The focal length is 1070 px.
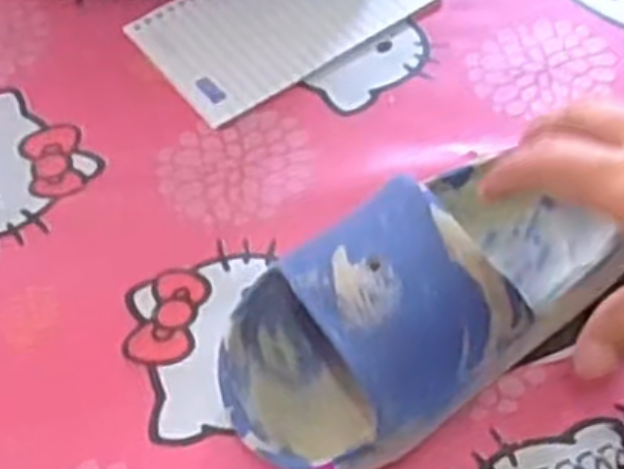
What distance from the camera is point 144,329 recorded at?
42.0 centimetres

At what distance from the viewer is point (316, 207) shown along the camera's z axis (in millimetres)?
448

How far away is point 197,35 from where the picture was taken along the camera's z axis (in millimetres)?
508

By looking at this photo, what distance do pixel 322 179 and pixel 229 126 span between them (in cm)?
5.3

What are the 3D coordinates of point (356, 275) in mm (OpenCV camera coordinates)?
(15, 14, 371)

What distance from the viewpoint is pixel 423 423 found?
14.23 inches

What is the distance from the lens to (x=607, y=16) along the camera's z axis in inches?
19.93

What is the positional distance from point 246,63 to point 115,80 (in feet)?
0.199

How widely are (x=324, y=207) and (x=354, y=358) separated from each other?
0.103 m

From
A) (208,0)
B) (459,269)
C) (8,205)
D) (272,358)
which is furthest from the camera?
(208,0)

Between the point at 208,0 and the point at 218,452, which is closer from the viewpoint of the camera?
the point at 218,452

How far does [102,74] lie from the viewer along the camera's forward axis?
19.75 inches

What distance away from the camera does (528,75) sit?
486 millimetres

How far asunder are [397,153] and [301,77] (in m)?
0.064

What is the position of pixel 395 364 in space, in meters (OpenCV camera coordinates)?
(0.028, 0.044, 0.359)

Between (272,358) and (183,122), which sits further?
(183,122)

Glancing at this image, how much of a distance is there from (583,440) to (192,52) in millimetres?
253

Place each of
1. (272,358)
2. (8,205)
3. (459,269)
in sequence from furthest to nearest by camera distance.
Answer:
(8,205), (272,358), (459,269)

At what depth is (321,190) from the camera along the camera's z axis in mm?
453

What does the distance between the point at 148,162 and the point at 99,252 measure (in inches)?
1.95

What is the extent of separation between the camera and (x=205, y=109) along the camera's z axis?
1.587 feet

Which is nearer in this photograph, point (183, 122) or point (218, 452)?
point (218, 452)

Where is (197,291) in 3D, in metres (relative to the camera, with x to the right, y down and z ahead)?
(-0.045, 0.023, 0.429)
